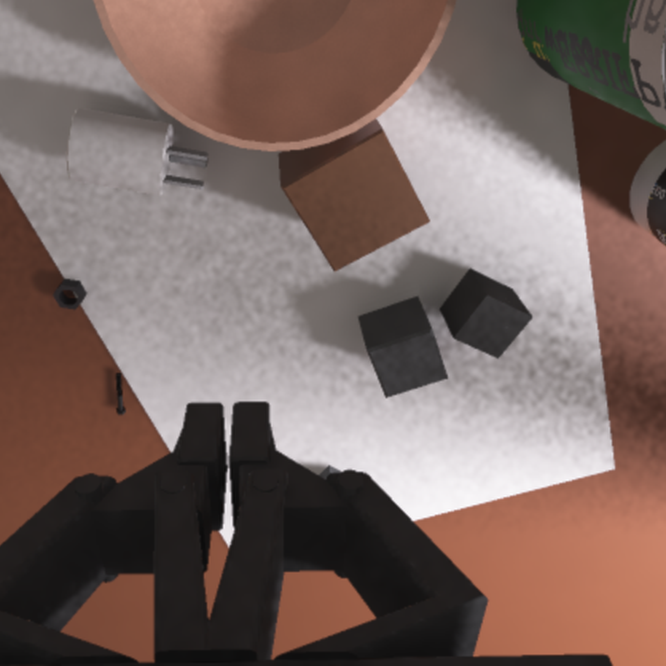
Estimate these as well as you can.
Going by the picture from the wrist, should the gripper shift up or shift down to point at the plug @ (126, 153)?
up
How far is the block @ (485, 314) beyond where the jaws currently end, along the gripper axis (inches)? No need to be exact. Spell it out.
five inches
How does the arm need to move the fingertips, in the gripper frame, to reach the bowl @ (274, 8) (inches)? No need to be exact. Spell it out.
right zero inches / up three inches / forward six inches
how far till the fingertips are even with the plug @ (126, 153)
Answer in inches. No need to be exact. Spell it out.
five inches
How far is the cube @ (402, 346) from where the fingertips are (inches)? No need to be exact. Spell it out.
six inches
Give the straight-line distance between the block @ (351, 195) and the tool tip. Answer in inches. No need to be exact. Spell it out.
five inches
